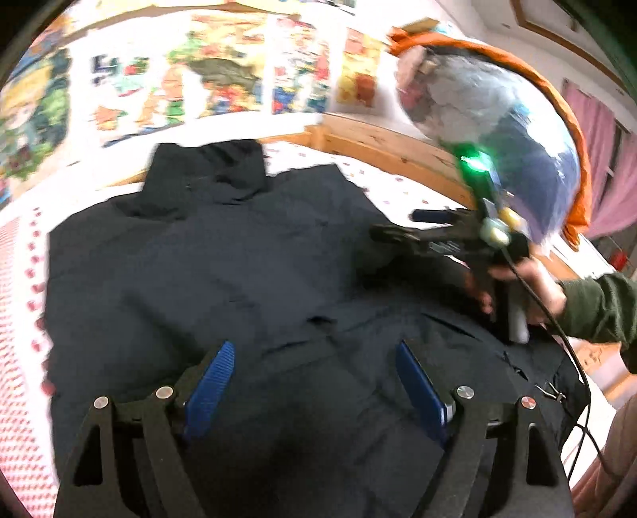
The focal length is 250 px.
- Is pixel (323,398) nearer to the camera than pixel (150,251), or the other way round? Return JSON.
- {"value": "pixel (323,398)"}
- Tell me if pixel (163,131) is beyond 20 centimeters from the camera. Return JSON.
- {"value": true}
- Depth order question: does pixel (205,298) come after pixel (274,132) going away from the camera? Return JSON.
- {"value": false}
- Distance of pixel (426,220) from the lens, in centimeters? Return JSON.
- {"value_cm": 30.5}
- How far does pixel (163,177) lie from the point of view of this shot, in centimeters? Return JSON.
- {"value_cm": 28.3}
- how far away is pixel (205,298) from pixel (163,131)
Report lengths in centimeters. Return JSON.
- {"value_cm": 55.3}
